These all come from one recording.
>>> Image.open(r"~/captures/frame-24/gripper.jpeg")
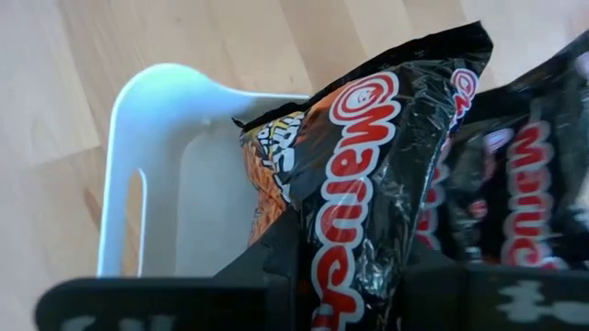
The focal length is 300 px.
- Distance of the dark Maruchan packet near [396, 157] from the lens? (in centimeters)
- 7 cm
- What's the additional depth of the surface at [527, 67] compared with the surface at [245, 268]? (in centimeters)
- 17 cm
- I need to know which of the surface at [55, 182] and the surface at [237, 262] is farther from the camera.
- the surface at [55, 182]
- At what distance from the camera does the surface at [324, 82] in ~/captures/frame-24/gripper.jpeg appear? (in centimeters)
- 20 cm
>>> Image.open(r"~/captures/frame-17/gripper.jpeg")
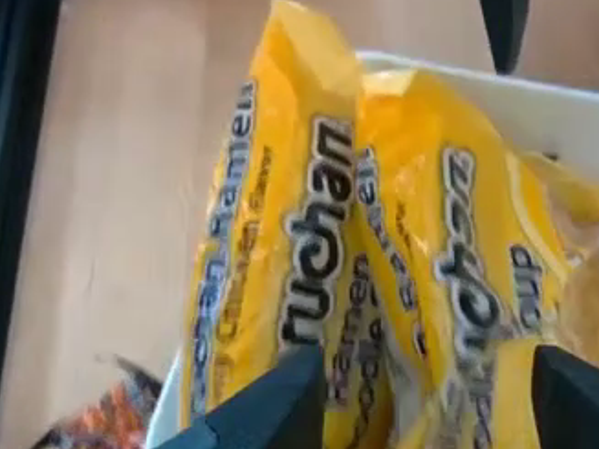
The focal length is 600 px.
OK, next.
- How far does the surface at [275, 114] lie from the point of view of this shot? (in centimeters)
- 13 cm
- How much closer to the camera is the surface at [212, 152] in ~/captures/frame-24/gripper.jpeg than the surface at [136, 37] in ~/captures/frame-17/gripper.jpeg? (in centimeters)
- 14 cm
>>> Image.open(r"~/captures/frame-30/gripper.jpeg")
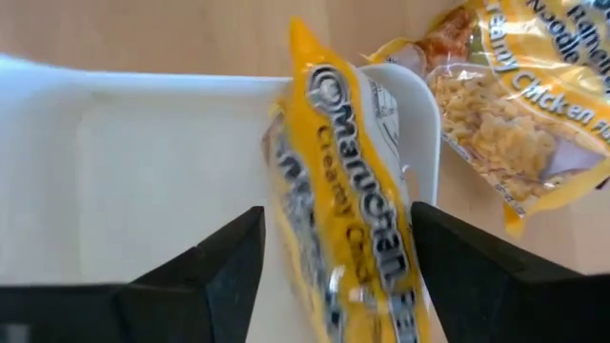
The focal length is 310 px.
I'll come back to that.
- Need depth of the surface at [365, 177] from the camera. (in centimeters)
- 9 cm
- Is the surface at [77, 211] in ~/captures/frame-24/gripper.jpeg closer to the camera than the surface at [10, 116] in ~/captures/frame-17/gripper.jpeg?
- yes
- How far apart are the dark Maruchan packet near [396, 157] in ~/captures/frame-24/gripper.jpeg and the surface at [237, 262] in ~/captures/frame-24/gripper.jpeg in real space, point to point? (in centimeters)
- 4 cm
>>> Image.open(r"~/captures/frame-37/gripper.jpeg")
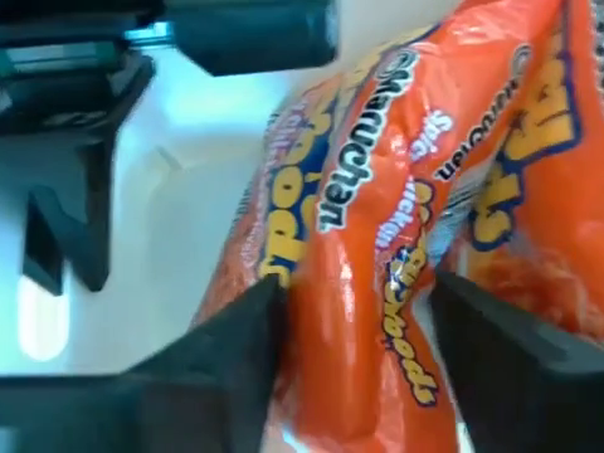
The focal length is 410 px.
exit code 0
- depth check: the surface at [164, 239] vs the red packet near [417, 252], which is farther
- the surface at [164, 239]
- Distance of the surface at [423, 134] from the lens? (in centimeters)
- 9 cm
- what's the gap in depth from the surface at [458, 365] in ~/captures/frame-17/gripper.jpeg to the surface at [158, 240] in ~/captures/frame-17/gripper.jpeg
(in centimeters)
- 17 cm
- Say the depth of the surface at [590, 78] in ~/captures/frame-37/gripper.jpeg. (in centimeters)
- 8 cm
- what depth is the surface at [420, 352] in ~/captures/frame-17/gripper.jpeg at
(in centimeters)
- 12 cm
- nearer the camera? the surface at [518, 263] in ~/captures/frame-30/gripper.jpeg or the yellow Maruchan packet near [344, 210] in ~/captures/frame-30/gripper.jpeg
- the surface at [518, 263] in ~/captures/frame-30/gripper.jpeg
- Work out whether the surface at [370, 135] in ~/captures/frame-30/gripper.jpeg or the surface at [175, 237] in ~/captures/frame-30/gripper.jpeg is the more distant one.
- the surface at [175, 237] in ~/captures/frame-30/gripper.jpeg
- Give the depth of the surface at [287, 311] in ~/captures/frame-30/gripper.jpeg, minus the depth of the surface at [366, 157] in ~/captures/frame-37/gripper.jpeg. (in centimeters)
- 12 cm
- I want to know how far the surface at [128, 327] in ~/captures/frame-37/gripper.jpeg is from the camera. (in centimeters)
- 18 cm
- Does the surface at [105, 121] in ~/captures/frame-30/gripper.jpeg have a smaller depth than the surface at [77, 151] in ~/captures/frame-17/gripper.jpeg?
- yes
